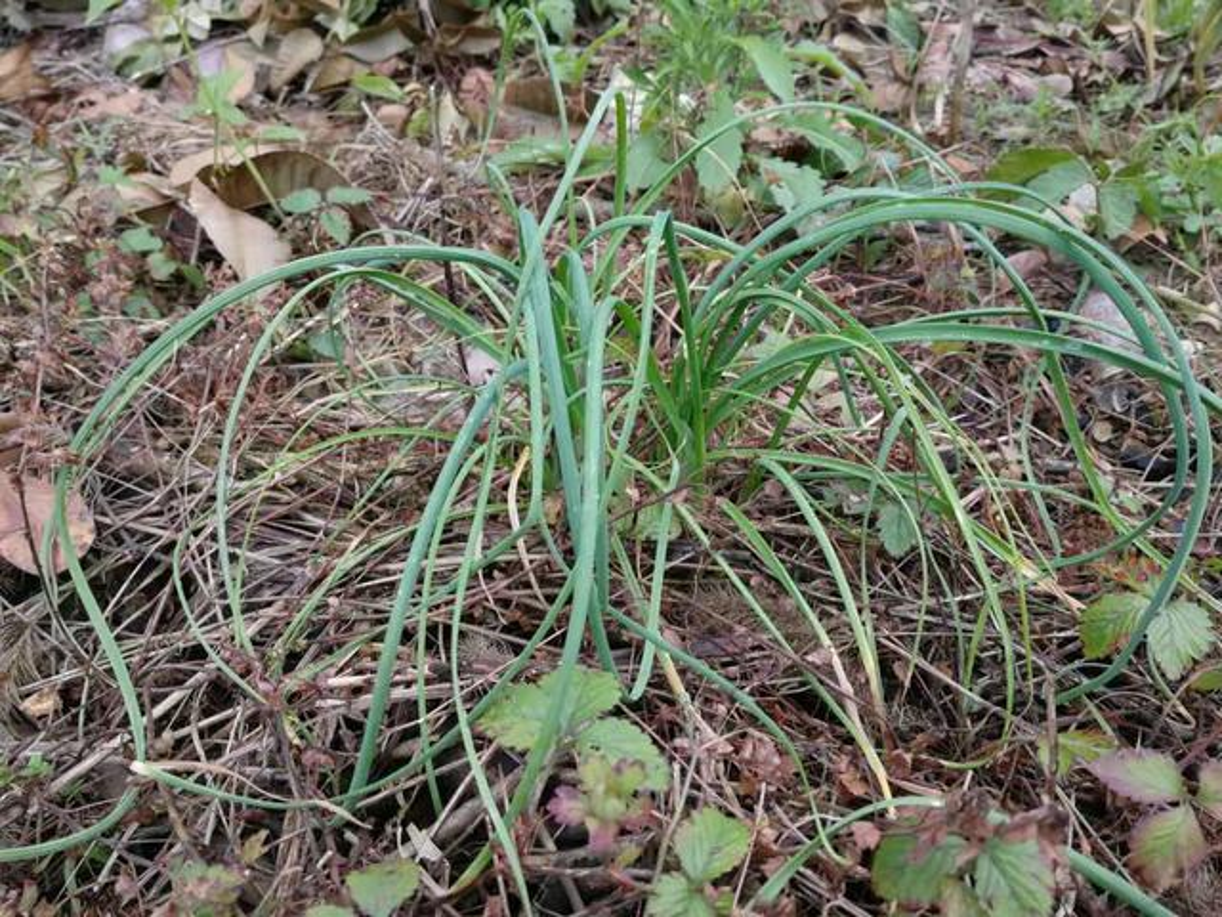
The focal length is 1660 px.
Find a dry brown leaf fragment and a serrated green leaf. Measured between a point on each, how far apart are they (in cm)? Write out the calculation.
Dry brown leaf fragment: at (237, 234), depth ≈ 93.1 cm
Serrated green leaf: at (537, 705), depth ≈ 61.8 cm
Gap in the image plane ≈ 28.4 cm
Depth gap = 93.1 - 61.8 = 31.3 cm
Total distance = sqrt(gap in the image plane^2 + depth gap^2) = sqrt(28.4^2 + 31.3^2) = 42.3 cm
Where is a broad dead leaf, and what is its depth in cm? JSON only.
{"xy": [277, 180], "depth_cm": 96.5}
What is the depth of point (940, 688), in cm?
70.5
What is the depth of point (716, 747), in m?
0.650
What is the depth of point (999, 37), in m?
1.157
